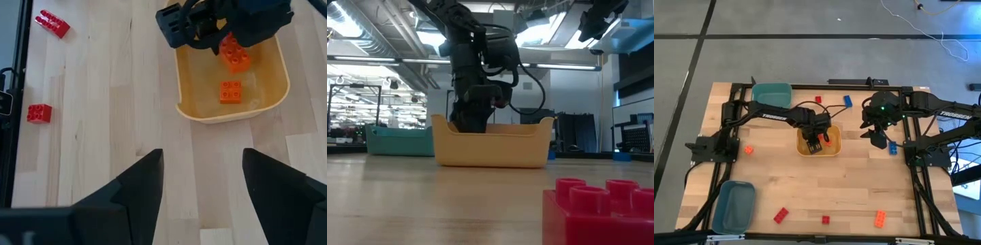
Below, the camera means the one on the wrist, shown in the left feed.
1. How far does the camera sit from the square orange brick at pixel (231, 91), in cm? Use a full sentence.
From the viewpoint of this photo, the square orange brick at pixel (231, 91) is 33.4 centimeters away.
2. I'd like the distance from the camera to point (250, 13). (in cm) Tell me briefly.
Along the camera's viewing axis, point (250, 13) is 20.7 centimeters out.
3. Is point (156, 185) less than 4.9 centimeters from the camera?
no
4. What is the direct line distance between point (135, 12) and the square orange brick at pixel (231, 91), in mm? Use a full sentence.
The direct distance between point (135, 12) and the square orange brick at pixel (231, 91) works out to 260 millimeters.
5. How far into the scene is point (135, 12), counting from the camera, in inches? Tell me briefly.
In camera coordinates, point (135, 12) has a depth of 17.4 inches.
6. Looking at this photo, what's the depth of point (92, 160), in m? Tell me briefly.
Point (92, 160) appears at a camera distance of 0.395 meters.
